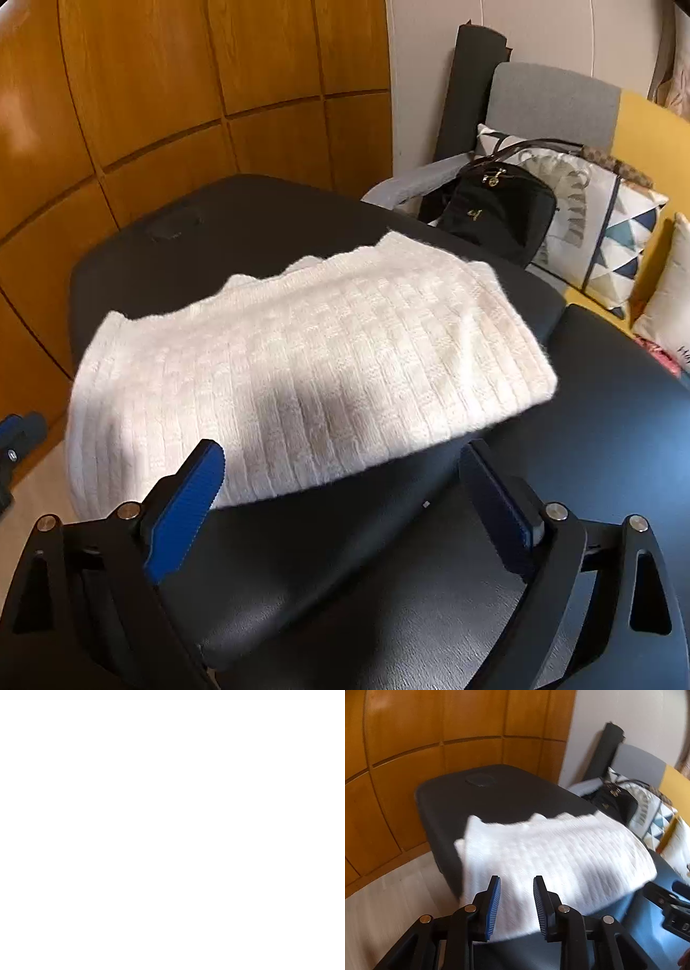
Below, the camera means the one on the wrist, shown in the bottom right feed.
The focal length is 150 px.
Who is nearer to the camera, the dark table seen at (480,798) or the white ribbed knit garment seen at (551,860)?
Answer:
white ribbed knit garment
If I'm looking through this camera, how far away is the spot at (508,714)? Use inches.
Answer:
28.2
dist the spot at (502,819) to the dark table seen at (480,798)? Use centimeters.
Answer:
14.3
